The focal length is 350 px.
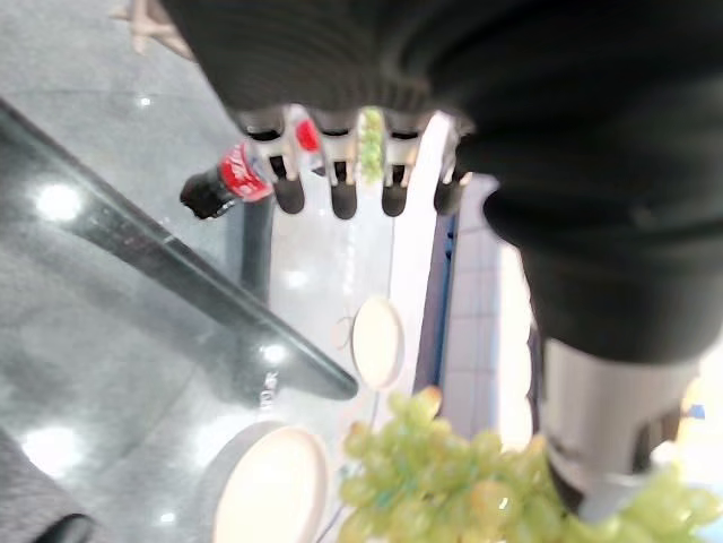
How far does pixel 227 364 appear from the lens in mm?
490

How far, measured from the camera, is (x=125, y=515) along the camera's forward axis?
373mm

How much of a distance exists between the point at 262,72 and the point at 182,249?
44.5cm

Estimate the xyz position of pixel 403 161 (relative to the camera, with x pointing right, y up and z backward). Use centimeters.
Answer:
(1.5, 5.6, -15.1)

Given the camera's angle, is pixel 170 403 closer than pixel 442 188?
No

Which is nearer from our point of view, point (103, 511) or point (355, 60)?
point (355, 60)

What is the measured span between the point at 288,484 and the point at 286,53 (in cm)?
57.4

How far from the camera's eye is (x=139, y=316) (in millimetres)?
412

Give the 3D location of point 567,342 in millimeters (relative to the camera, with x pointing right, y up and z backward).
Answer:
(36, -9, -65)

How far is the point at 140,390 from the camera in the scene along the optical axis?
40.1 cm

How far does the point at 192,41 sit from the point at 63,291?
40.5 centimetres

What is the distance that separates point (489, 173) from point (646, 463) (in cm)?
6.3

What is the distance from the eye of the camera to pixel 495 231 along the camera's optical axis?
0.067 meters

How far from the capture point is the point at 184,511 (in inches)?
16.51

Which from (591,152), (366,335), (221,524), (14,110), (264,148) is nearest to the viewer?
(591,152)

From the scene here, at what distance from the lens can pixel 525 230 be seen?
0.060m

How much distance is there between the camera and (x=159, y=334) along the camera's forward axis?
0.426 meters

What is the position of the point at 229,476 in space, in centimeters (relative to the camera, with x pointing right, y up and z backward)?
(-18.3, -24.5, -46.8)

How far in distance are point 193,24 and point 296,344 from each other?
554 millimetres

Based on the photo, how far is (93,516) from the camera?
351mm

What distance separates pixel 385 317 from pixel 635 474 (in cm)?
71.6

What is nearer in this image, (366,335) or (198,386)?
(198,386)

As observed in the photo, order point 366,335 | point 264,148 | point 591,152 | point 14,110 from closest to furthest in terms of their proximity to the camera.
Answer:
point 591,152 → point 264,148 → point 14,110 → point 366,335
